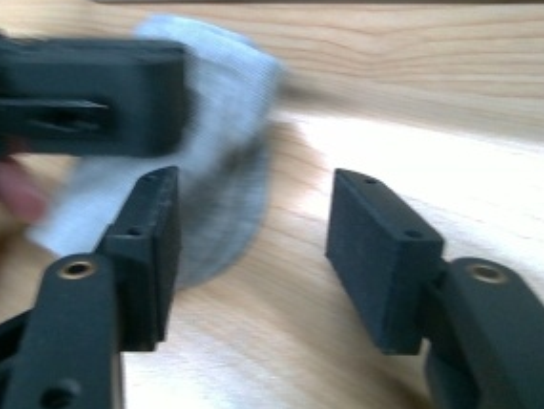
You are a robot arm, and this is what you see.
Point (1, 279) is 0mm above the table.
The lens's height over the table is 110mm.
